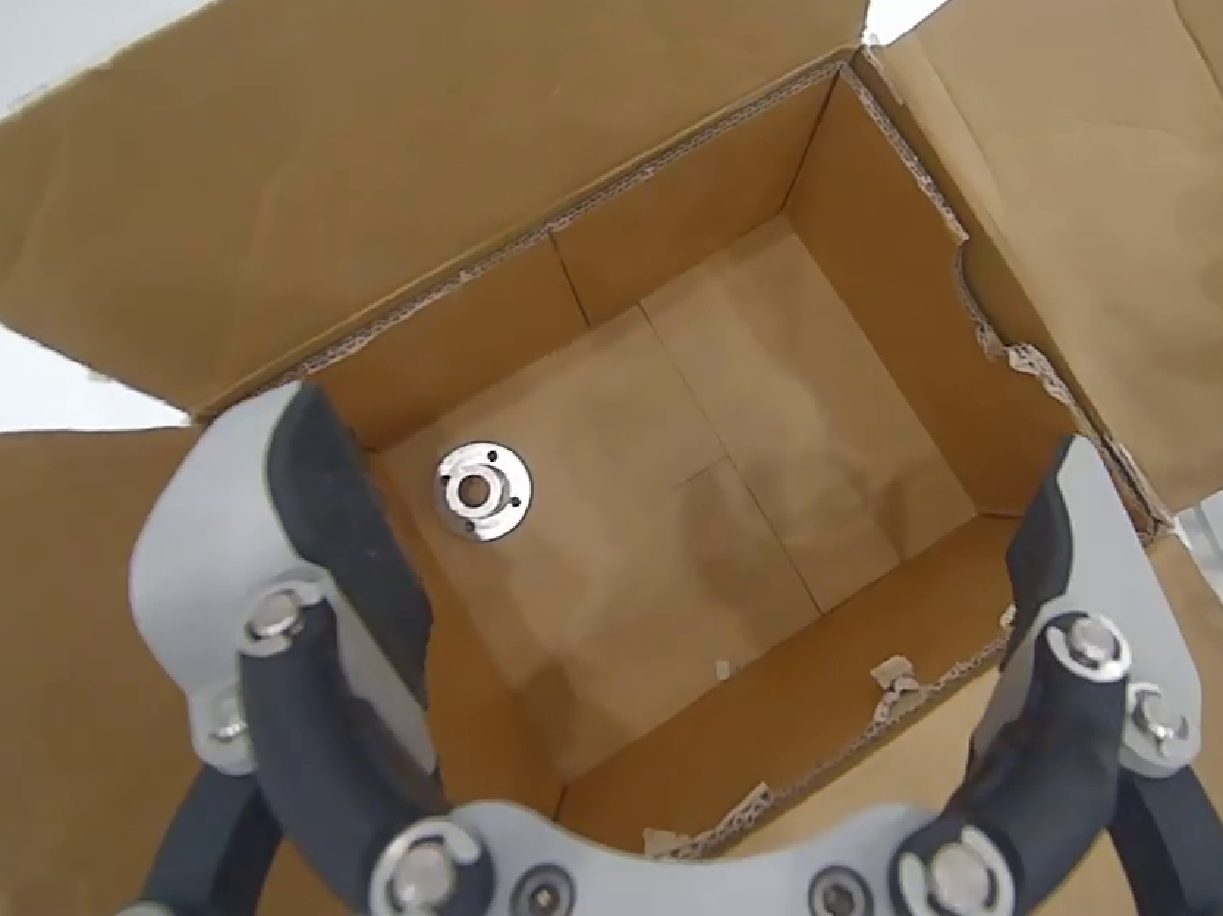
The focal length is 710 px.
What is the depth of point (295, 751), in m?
0.070
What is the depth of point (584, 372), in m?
0.425
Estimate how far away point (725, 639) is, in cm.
41.2
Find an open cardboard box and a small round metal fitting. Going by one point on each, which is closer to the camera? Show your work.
Open cardboard box: pixel (446, 38), depth ~ 19.6 cm
Small round metal fitting: pixel (486, 491), depth ~ 41.3 cm
Comparison: 19.6 < 41.3
Answer: open cardboard box
